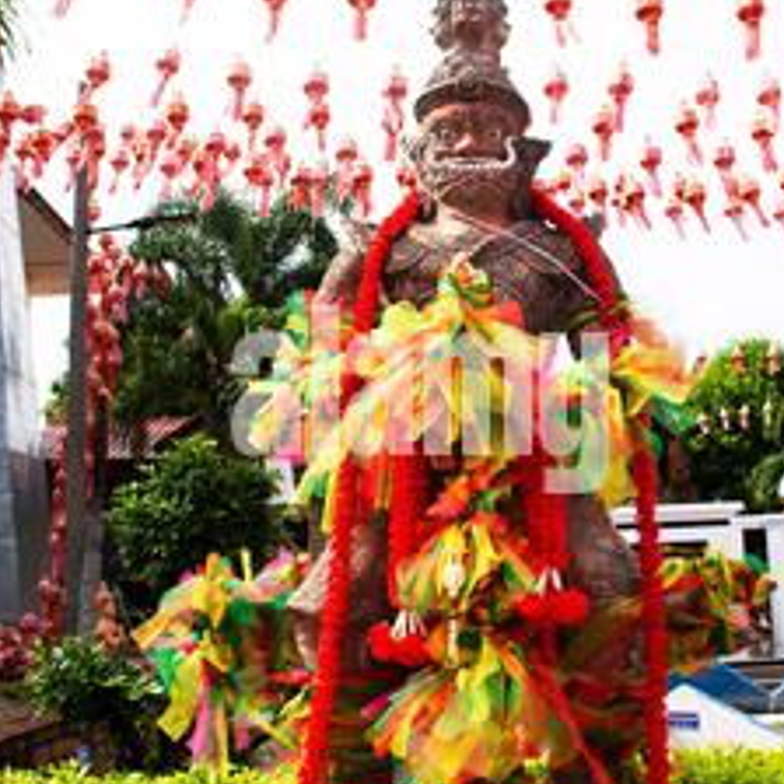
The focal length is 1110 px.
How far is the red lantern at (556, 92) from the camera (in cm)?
709.4
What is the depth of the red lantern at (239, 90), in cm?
682.8
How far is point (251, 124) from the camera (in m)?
7.264
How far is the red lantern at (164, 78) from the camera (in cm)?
662.1
